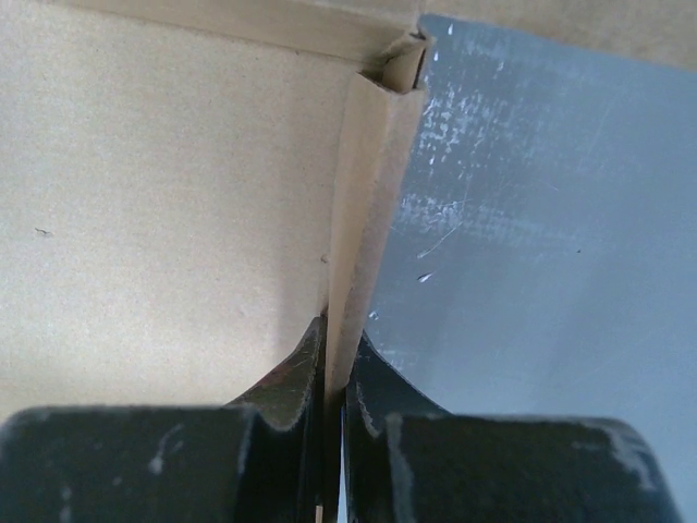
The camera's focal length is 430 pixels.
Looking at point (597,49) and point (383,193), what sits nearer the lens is point (383,193).
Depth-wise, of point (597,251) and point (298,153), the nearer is point (298,153).
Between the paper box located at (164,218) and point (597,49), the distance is 133 millimeters.
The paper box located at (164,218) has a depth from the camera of 130 millimeters.
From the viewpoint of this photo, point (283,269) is 139 millimeters away.
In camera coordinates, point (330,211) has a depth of 130 millimeters.
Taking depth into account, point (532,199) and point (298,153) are 74 millimeters apart.
